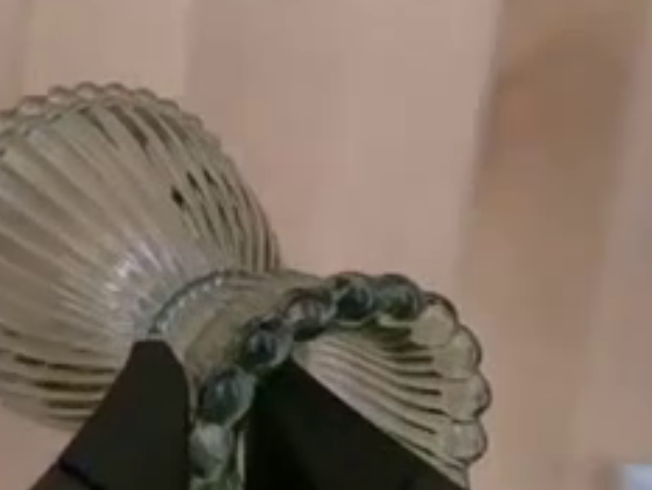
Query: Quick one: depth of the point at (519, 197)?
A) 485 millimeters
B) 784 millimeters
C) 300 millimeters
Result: C) 300 millimeters
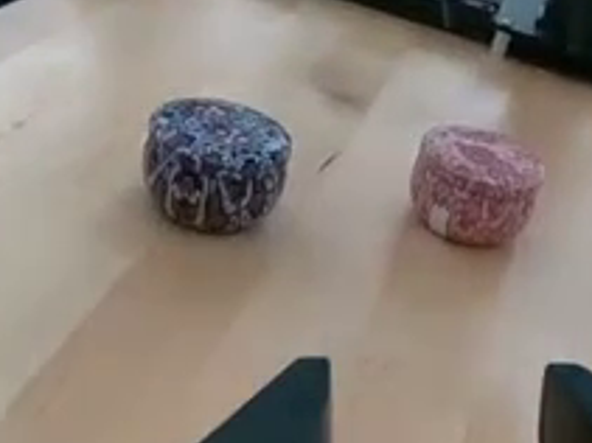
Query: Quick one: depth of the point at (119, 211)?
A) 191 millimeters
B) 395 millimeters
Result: B) 395 millimeters
